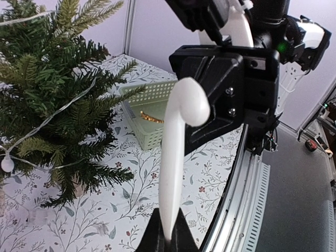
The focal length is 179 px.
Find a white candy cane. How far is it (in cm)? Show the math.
Pixel: (173, 162)
Edge pixels: (160, 214), (195, 81)
Apparent size = √((195 − 160)² + (214 − 81)²) = 138 px
Actual size ≈ 6.4 cm
Distance from the camera = focal length × actual size / apparent size = 179 × 6.4 / 138 = 8.3 cm
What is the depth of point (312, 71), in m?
0.564
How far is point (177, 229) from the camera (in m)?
0.068
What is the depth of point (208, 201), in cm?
42.0
